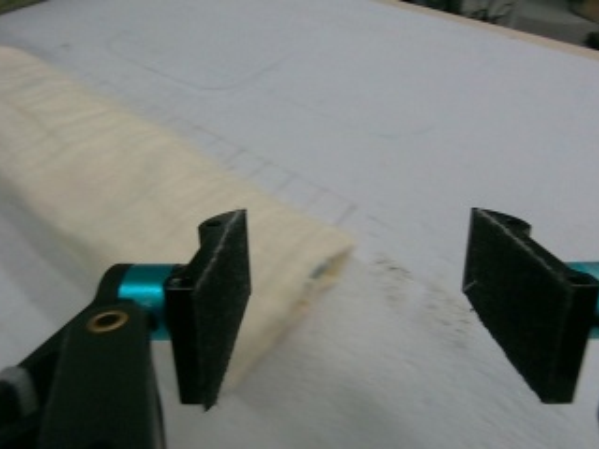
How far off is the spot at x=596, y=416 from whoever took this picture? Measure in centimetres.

About 13.8 centimeters

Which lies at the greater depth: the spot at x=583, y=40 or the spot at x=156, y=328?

The spot at x=583, y=40

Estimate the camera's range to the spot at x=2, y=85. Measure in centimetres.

About 24.2 centimeters

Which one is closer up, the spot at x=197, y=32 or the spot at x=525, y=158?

The spot at x=525, y=158

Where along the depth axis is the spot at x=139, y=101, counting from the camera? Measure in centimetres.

About 28.0 centimeters

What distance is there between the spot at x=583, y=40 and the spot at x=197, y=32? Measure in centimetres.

About 212.4 centimeters

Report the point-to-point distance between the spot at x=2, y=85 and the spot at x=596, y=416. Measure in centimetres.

About 33.2 centimeters

